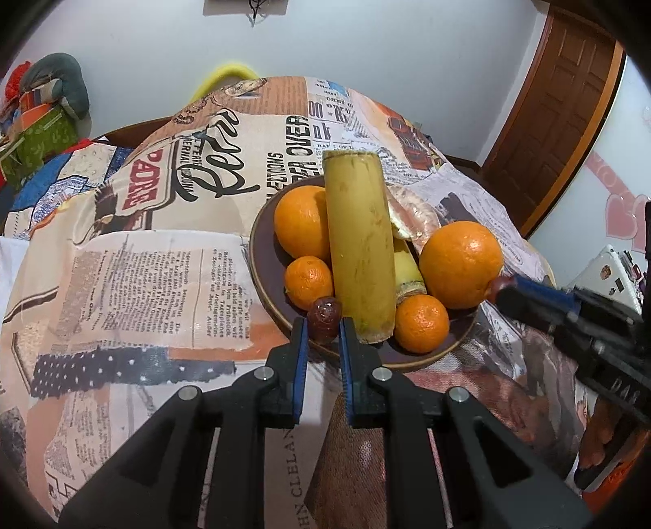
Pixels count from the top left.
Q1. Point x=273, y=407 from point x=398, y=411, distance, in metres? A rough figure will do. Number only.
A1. 0.04

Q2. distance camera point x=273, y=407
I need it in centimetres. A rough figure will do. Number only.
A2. 7

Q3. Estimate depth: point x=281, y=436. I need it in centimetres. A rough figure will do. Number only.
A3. 11

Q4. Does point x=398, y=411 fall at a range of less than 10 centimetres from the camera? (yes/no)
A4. yes

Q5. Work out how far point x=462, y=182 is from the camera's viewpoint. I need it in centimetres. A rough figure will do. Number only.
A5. 37

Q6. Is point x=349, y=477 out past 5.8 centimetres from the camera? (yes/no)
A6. yes

